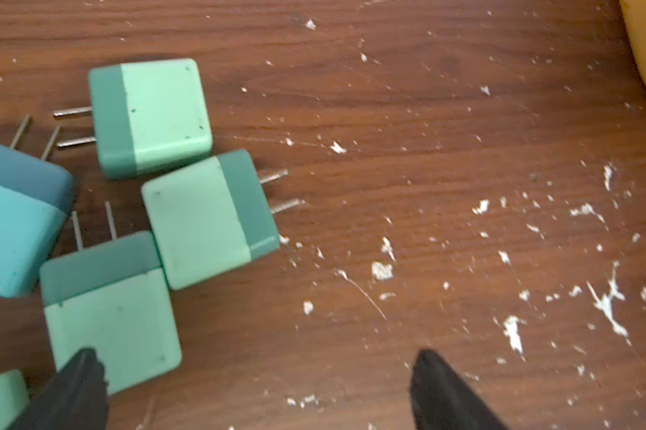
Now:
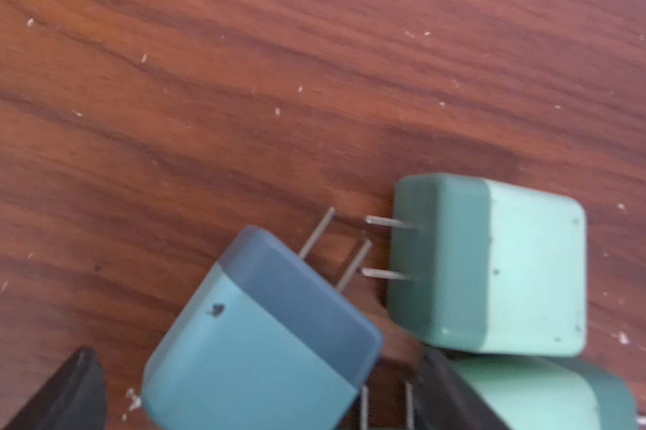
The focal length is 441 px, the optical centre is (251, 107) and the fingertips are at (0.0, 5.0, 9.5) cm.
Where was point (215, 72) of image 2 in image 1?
out of view
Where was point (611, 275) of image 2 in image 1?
[270, 106]
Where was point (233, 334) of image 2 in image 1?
out of view
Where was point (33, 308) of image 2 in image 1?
out of view
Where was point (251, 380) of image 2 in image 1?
out of view
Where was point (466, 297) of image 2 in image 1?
[115, 131]
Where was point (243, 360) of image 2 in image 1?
out of view
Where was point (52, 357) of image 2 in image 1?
out of view
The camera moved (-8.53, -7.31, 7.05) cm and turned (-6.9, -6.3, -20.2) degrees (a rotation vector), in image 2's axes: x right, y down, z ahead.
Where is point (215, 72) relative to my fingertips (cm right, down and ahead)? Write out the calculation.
Same point in image 1: out of view, so can't triangulate
Depth ≈ 13.5 cm
Right of the camera = (x − centre x) × depth / focal length = (215 − 251) × 13.5 / 441 = -1.1 cm
Down from the camera = (y − centre y) × depth / focal length = (72 − 107) × 13.5 / 441 = -1.1 cm
From the fingertips = (right, down, depth) − fingertips = (-1.1, -1.1, 13.5) − (0.0, 5.0, 9.5) = (-1.1, -6.1, 4.0) cm
Would the fingertips close on that exact spot? no
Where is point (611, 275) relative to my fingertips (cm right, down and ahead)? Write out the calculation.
Same point in image 1: (270, 106)
Lens distortion: small
With the camera's turn undone = (270, 106) rotated by (6.9, 6.3, 20.2) degrees = (327, 69)
Parallax in x = 327 − 611 = -284 px
Pixels from centre = 327 − 251 = 76 px
Depth = (focal length × move right − pixels from centre × move ahead) / parallax = (441 × (-8.53) − 76 × 7.05) / (-284) = (-3761.73 − 535.8) / (-284) = -4297.53 / (-284) = 15.1 cm
Right of the camera ≈ 12.3 cm
Down from the camera ≈ 5.3 cm
From the fingertips = (right, down, depth) − fingertips = (12.3, 5.3, 15.1) − (0.0, 5.0, 9.5) = (12.3, 0.3, 5.6) cm
Would the fingertips close on that exact spot? no
